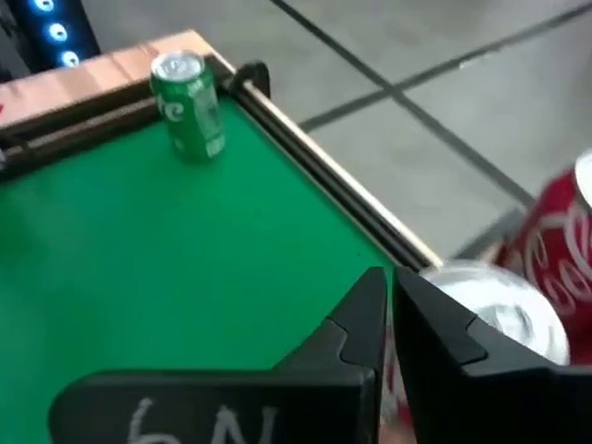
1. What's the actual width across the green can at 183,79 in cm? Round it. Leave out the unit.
6
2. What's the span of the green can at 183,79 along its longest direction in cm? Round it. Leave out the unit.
12
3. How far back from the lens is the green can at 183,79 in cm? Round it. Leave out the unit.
42
